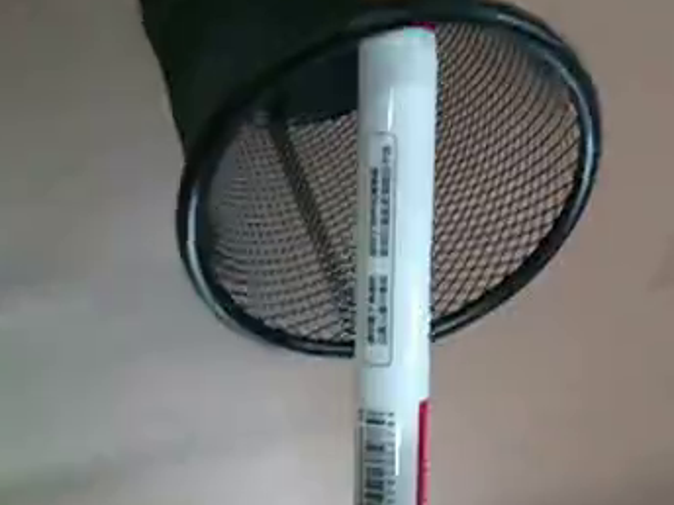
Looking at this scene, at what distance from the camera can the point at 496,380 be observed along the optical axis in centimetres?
40.1

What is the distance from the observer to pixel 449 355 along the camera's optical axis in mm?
372

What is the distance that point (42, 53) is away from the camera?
22.0 cm

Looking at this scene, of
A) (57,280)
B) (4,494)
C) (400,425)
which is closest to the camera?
(400,425)

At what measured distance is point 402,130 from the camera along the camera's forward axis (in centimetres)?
12.8

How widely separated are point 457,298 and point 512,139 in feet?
0.14

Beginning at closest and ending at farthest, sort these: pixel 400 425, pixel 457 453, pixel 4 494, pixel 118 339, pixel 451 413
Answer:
pixel 400 425, pixel 118 339, pixel 4 494, pixel 451 413, pixel 457 453

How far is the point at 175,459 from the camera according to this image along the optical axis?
365 mm

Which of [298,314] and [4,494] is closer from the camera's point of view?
[298,314]

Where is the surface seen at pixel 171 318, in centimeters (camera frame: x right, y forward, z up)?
(-6.3, 30.2, -2.6)

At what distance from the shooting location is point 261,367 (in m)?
0.34

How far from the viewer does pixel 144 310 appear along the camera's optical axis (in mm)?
295

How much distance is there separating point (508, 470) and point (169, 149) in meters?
0.33

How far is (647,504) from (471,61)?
55.6 centimetres

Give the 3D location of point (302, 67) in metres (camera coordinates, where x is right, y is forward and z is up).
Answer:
(-0.005, 0.131, 0.031)

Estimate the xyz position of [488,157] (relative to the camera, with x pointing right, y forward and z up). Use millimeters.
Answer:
(38, 186, 23)

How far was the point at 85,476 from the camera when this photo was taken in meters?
0.35

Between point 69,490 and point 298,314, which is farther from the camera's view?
point 69,490

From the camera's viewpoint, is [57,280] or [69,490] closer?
[57,280]

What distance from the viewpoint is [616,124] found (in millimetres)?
297

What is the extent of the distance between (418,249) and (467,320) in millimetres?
65

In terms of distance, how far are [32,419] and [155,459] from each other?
2.50 inches

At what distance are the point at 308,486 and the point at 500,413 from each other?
0.382 feet
